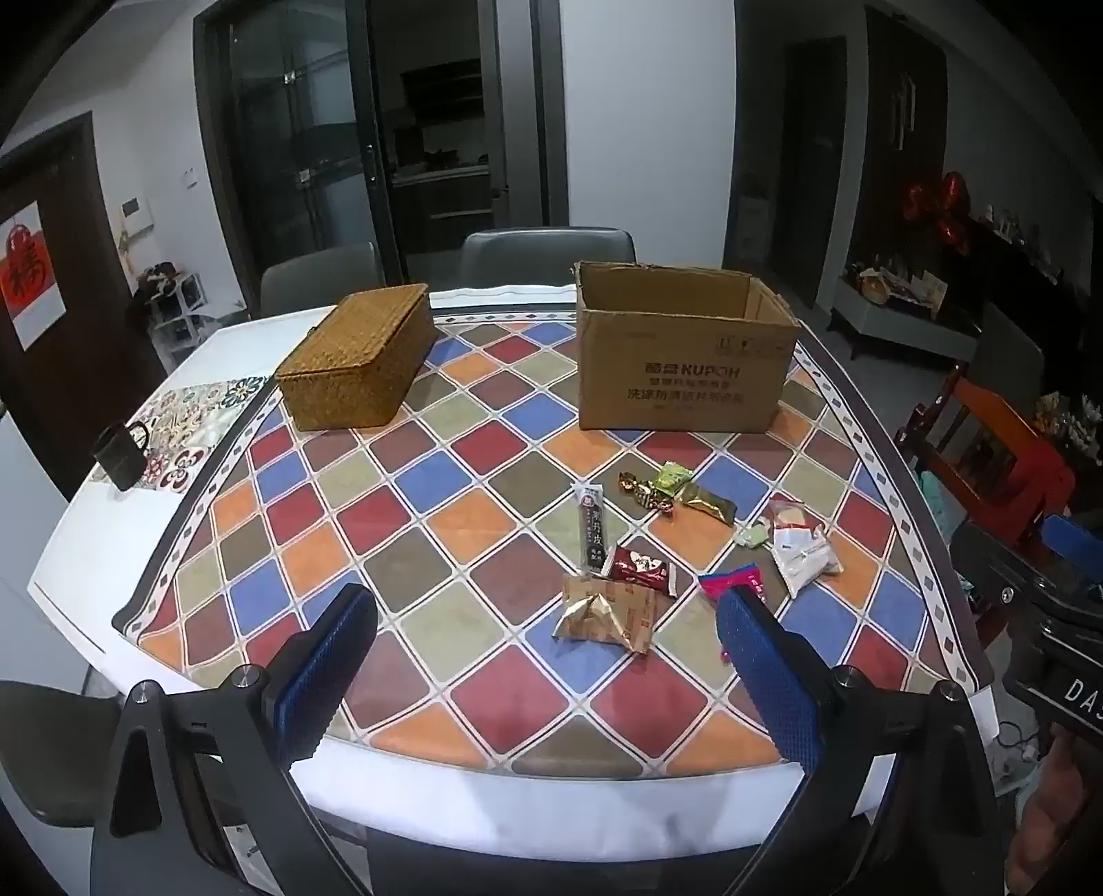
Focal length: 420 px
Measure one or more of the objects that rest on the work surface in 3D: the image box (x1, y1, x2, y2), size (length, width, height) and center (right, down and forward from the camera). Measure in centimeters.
- brown snack packet: [554, 576, 658, 653]; [7.0, 5.0, 3.6]; [4.3, 12.6, 29.7] cm
- white snack packet: [771, 528, 842, 599]; [5.8, 4.3, 3.0]; [22.8, 9.9, 32.0] cm
- grey snack stick packet: [574, 485, 606, 574]; [10.2, 2.4, 2.0]; [3.6, 6.6, 37.3] cm

